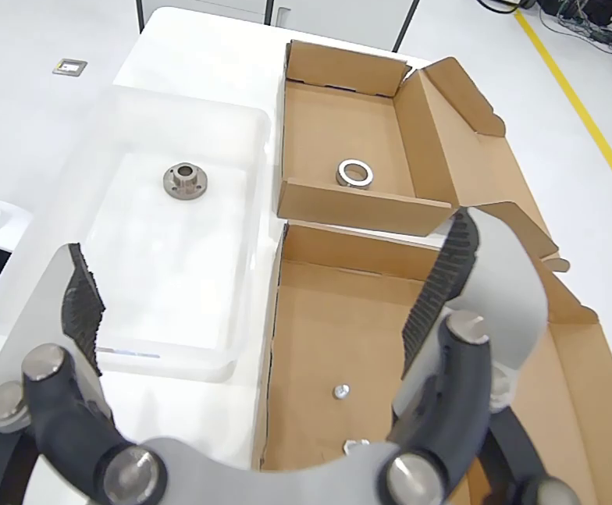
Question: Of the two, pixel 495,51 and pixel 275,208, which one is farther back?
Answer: pixel 495,51

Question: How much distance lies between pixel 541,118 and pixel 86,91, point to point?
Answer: roughly 241.8 cm

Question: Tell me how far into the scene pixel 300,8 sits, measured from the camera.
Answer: roughly 93.9 cm

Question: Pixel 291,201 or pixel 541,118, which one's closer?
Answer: pixel 291,201

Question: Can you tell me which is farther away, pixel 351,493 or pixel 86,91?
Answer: pixel 86,91

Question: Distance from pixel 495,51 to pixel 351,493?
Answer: roughly 310.1 cm

